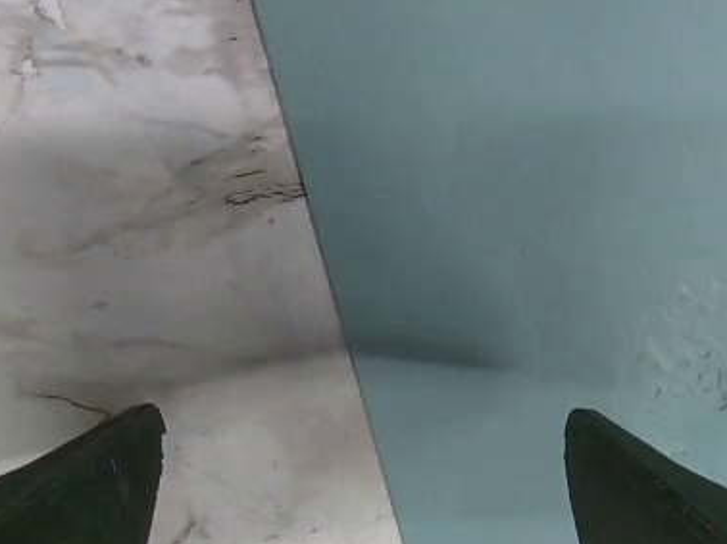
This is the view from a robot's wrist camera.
[INFO] depth of the envelope seen at x=545, y=148: 152 mm.
[INFO] estimated depth of point x=162, y=33: 128 mm.
[INFO] nearer item, point x=479, y=198 vs point x=87, y=98: Point x=87, y=98.
[INFO] camera-to-point x=247, y=175 distance: 142 mm.
[INFO] depth reading for point x=87, y=64: 127 mm.
[INFO] point x=414, y=266 depth from viewpoint: 159 mm.
[INFO] Euclidean the envelope seen at x=545, y=148–point x=87, y=98: 86 mm.
[INFO] camera range to point x=0, y=339: 141 mm.
